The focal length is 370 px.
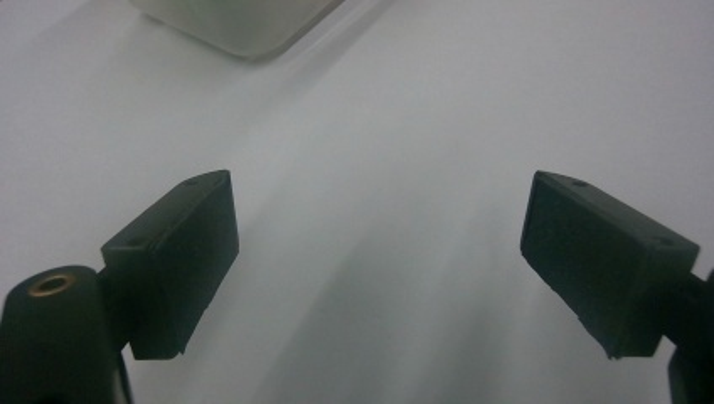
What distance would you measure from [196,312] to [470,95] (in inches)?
5.58

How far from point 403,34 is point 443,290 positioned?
14.0cm

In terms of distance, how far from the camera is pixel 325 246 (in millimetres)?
134

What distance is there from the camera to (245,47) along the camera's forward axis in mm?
187

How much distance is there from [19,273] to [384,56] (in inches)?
7.34

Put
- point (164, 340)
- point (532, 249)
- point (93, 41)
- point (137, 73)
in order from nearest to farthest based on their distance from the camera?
point (164, 340) → point (532, 249) → point (137, 73) → point (93, 41)

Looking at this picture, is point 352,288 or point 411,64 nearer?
point 352,288

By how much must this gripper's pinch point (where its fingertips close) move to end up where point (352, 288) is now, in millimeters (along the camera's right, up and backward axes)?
(-6, -34, -17)

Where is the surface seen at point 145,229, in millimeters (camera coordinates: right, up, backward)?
(-42, -5, -72)

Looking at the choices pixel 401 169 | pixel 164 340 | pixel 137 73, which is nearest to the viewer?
pixel 164 340

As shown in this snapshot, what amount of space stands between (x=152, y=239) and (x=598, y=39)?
20.6cm

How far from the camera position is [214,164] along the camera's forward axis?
0.16 m

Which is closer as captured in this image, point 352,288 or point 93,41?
point 352,288

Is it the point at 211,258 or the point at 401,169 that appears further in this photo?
the point at 401,169

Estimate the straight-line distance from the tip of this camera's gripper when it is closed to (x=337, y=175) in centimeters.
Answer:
4.5

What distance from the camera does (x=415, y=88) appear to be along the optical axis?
173 millimetres

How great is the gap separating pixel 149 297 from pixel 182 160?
11.3 cm

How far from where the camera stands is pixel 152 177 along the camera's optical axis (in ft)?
0.54

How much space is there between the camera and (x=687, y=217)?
4.81 inches

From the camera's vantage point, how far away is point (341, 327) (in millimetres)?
118

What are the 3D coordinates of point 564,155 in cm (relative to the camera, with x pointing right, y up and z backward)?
(8.1, 1.8, -14.2)

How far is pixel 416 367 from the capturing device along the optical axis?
0.11 meters

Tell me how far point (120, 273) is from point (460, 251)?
9.9cm

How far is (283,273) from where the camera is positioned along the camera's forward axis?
5.15 inches

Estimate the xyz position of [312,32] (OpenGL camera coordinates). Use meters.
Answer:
(-0.025, 0.095, -0.205)

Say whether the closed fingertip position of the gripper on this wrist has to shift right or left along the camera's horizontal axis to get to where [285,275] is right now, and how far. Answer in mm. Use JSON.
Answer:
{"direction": "left", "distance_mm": 30}

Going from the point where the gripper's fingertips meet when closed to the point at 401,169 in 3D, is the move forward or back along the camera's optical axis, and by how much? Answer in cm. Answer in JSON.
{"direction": "forward", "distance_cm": 4.1}
